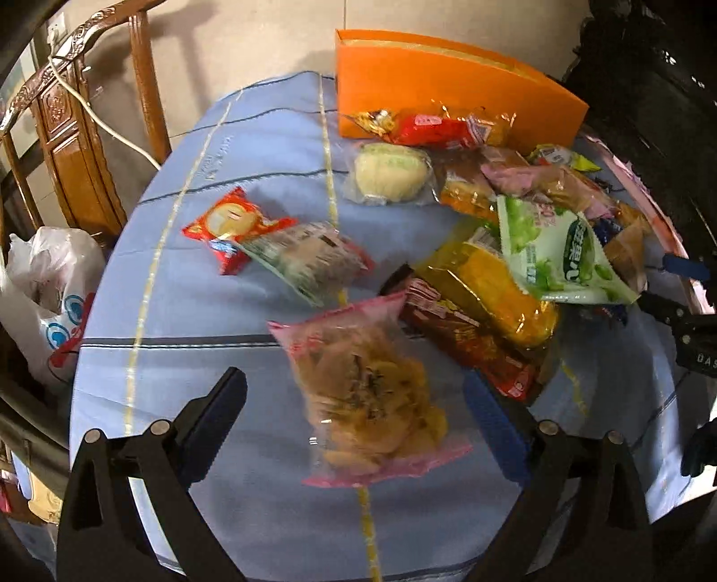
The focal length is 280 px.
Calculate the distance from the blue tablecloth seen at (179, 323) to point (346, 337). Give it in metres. 0.124 metres
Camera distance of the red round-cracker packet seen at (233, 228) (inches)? 6.8 inches
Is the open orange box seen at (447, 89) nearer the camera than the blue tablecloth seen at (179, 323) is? no
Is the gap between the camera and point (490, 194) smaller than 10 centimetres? no
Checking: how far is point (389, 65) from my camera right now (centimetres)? 19.5 centimetres
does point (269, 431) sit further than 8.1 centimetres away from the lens yes
